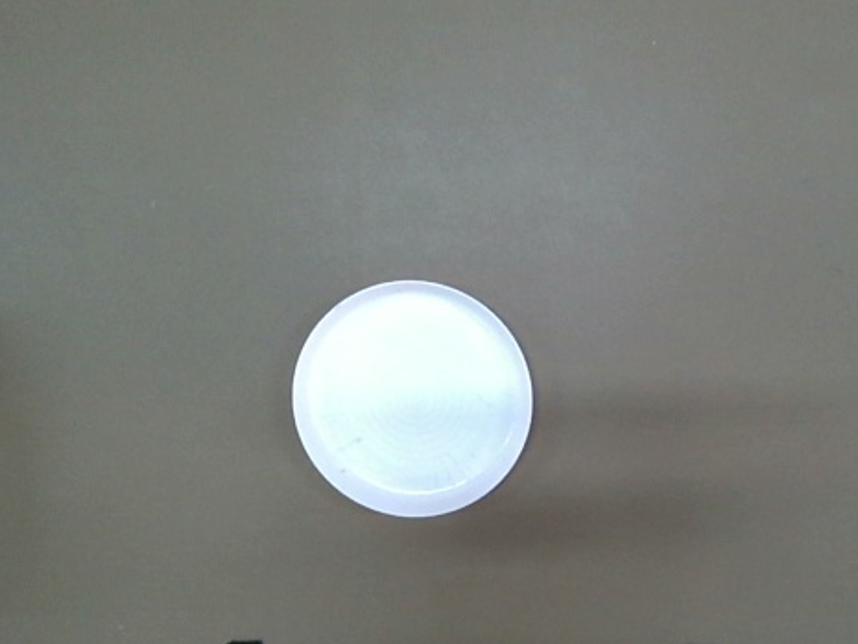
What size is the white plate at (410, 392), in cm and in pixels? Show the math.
Physical span ≈ 18.2 cm
Opposite edges: (327, 314), (497, 483)
Span in pixels = √((497 − 327)² + (483 − 314)²) = 240 px
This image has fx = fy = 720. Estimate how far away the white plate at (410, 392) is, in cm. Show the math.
Distance from the camera = focal length × physical span / span in pixels = 720 × 18.2 / 240 = 54.6 cm
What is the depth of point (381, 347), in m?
0.549
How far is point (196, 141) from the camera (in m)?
0.533
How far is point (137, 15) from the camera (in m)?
0.519
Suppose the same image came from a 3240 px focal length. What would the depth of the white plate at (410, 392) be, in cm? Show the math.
Distance from the camera = focal length × physical span / span in pixels = 3240 × 18.2 / 240 = 245.7 cm
